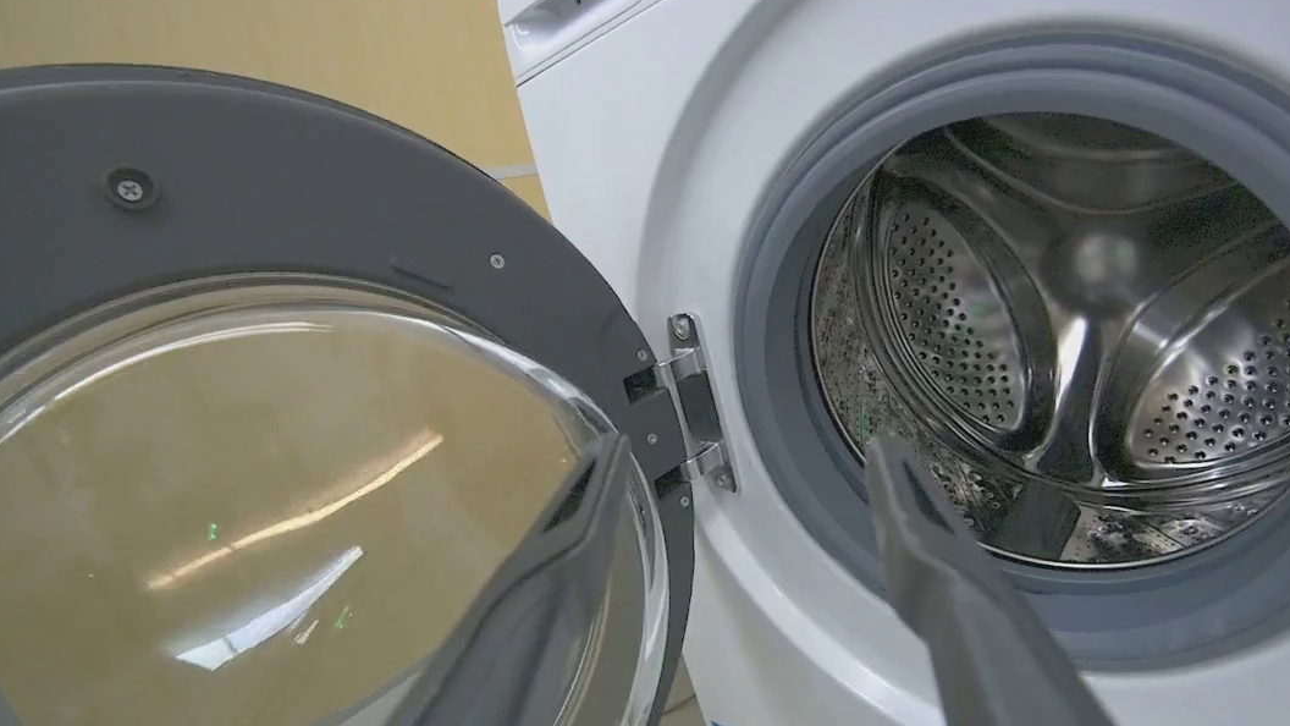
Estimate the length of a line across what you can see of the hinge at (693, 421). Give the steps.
True span ≈ 12.0 cm
Endpoints: (669, 320), (708, 479)
Span in the image = √((708 - 669)² + (479 - 320)²) = 164 px
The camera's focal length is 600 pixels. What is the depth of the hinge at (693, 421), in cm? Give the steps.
Distance from the camera = focal length × true span / span in the image = 600 × 12.0 / 164 = 43.9 cm
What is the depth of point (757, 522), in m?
0.460
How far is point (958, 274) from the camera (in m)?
0.649
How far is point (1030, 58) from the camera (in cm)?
23.9
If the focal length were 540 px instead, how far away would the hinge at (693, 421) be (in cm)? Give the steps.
Distance from the camera = focal length × true span / span in the image = 540 × 12.0 / 164 = 39.5 cm
